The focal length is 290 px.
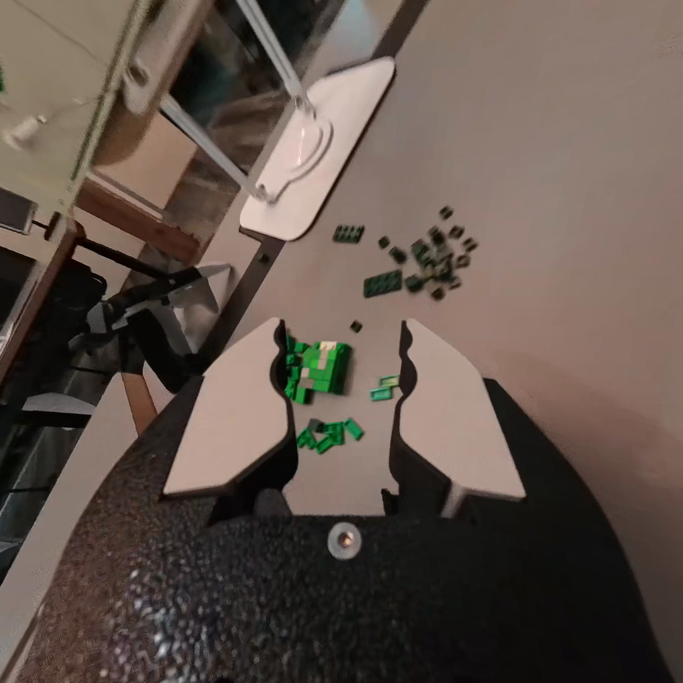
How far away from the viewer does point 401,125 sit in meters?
0.27

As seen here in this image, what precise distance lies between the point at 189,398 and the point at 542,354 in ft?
0.55

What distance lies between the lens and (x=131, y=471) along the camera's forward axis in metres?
0.06

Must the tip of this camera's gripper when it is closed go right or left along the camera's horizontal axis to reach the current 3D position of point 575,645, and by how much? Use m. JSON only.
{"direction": "right", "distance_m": 0.031}

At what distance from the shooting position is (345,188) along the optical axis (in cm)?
29.6

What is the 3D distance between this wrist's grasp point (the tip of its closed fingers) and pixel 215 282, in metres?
0.32

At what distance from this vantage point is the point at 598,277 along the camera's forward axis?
0.490 ft

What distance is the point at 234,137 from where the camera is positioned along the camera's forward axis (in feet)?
8.25

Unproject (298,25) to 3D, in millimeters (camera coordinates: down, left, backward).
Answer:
(-2620, 355, -2375)

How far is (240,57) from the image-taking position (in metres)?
2.62

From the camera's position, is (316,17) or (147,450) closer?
(147,450)

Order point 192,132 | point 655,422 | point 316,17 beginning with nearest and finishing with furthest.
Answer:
point 655,422 → point 192,132 → point 316,17

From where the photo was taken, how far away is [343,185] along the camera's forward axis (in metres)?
0.30

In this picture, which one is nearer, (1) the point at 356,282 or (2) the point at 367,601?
(2) the point at 367,601

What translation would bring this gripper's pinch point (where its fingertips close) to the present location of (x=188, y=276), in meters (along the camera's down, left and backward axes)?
(-0.065, 0.177, -0.186)

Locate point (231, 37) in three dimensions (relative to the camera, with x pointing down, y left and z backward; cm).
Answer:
(-258.1, 93.2, -243.3)

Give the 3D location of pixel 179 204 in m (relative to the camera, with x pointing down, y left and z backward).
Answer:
(-1.390, 1.641, -2.896)

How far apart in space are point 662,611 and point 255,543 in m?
0.16

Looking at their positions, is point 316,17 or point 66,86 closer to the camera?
point 66,86

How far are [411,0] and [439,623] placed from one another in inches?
20.60

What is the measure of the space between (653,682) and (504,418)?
47mm

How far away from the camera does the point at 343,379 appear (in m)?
0.22

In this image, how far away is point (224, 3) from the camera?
6.907 feet

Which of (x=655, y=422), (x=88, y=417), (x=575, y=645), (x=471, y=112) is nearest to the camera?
(x=575, y=645)

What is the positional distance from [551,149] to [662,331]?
0.13 m

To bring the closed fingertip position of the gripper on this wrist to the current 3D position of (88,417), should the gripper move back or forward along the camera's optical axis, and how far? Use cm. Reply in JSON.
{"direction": "forward", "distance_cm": 164.8}
